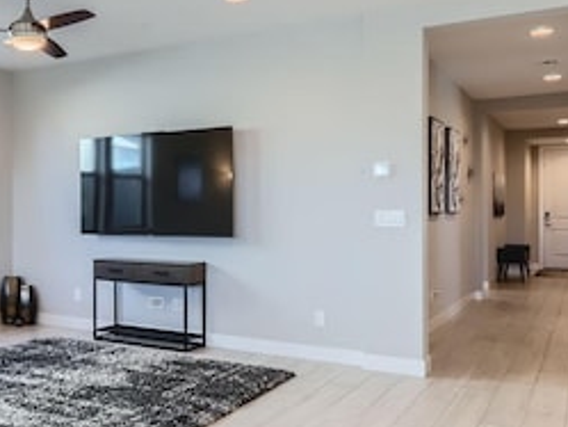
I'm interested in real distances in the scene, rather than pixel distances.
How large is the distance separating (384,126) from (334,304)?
4.67 ft

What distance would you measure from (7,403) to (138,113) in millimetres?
3252

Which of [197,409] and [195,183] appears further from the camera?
[195,183]

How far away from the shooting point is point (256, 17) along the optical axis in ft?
17.6

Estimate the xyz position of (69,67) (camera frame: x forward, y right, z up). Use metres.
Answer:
(6.50, -2.19, 1.49)

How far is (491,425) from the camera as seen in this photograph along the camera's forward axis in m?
3.96

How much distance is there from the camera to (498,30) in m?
5.71

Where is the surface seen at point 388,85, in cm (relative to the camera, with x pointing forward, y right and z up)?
(522, 71, 93)

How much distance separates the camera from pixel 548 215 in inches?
554

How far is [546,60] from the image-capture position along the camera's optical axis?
23.5ft

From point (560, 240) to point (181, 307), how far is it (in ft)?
32.6

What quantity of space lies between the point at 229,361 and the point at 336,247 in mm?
1233

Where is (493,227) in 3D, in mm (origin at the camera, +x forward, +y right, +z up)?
(11397, 3139, -240)

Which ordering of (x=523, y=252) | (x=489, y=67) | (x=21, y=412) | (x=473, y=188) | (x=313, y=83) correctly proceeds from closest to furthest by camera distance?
(x=21, y=412) < (x=313, y=83) < (x=489, y=67) < (x=473, y=188) < (x=523, y=252)

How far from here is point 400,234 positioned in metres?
5.19

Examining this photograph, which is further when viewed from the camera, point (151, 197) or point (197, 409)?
point (151, 197)

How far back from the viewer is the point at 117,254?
629 centimetres

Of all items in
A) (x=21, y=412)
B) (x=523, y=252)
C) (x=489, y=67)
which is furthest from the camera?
(x=523, y=252)

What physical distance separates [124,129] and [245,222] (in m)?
1.56

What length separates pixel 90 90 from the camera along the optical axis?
6.41 m

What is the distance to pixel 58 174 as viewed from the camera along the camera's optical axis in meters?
6.53

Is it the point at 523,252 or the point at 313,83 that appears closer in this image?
the point at 313,83

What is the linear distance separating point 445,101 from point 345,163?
7.93ft
